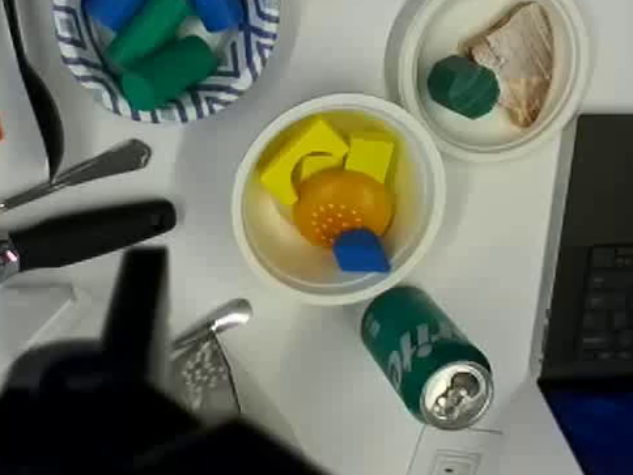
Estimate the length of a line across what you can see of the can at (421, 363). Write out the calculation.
Physical size: about 6.3 cm
Edges: (394, 389), (459, 329)
Size in the image = sqrt((459 - 394)^2 + (389 - 329)^2) = 88 px
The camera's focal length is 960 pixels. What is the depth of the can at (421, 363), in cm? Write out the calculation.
Depth = focal length * physical size / size in the image = 960 * 6.3 / 88 = 68.7 cm
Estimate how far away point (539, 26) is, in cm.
71.1
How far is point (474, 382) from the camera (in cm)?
65.9
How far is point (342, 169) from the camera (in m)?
0.687
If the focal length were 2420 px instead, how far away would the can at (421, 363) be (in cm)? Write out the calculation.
Depth = focal length * physical size / size in the image = 2420 * 6.3 / 88 = 173.2 cm
